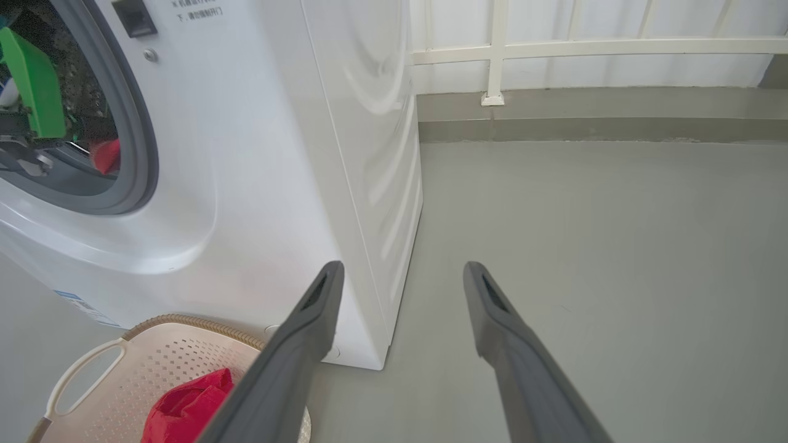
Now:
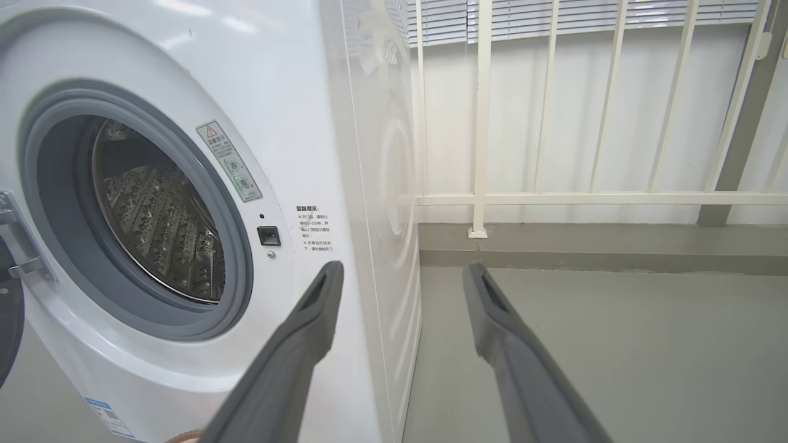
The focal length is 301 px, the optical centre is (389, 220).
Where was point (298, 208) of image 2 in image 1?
out of view
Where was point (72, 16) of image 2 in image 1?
out of view
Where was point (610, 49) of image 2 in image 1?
out of view
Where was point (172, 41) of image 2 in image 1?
out of view
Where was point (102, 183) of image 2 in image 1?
out of view
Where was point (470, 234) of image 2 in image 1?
[484, 100]
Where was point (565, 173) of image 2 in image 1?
[611, 14]
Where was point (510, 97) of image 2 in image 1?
out of view
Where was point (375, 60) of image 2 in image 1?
out of view
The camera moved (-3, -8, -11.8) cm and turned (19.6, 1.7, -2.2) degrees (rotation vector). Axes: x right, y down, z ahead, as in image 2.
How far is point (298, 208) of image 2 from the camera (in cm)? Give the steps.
Same point in image 1: out of view, so can't triangulate
Depth ≈ 28.1 cm
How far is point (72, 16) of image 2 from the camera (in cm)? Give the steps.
Same point in image 1: out of view, so can't triangulate
Depth ≈ 25.7 cm
